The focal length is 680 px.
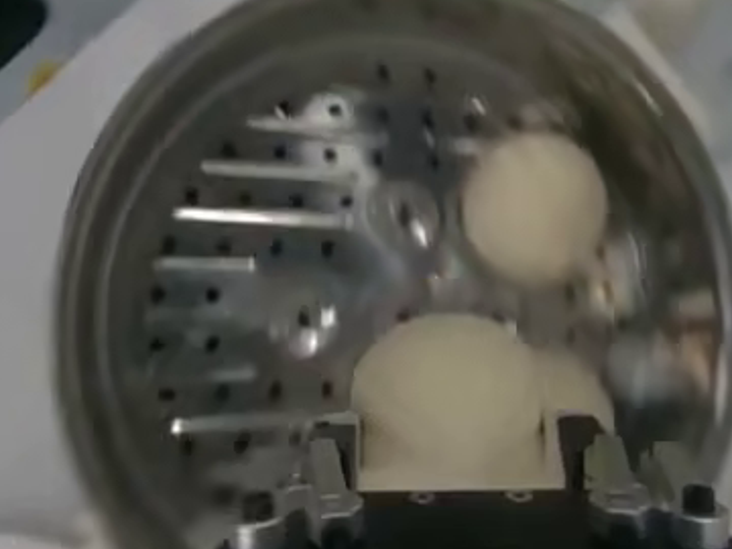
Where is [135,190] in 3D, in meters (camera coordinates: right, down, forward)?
(-0.100, -0.037, 0.303)

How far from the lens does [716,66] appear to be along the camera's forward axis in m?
0.548

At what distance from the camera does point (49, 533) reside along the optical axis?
43.0 cm

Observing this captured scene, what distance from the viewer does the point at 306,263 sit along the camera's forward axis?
329mm

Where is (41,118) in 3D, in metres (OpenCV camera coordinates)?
(-0.208, -0.100, 0.453)

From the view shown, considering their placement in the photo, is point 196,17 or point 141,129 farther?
point 196,17

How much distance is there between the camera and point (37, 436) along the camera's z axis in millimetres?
437

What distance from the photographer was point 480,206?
33.4 centimetres

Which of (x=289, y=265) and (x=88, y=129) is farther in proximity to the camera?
(x=88, y=129)

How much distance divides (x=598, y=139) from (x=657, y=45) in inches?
9.33

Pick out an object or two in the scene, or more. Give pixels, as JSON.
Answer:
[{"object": "held baozi", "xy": [458, 395]}]

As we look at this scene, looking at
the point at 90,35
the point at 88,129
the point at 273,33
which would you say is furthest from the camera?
the point at 90,35

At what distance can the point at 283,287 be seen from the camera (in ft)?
1.069

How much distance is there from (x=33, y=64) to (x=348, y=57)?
75.8cm

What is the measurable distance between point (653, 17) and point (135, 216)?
1.362ft

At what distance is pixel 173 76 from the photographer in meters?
0.258

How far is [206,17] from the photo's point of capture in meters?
0.478

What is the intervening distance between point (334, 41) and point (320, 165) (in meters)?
0.061
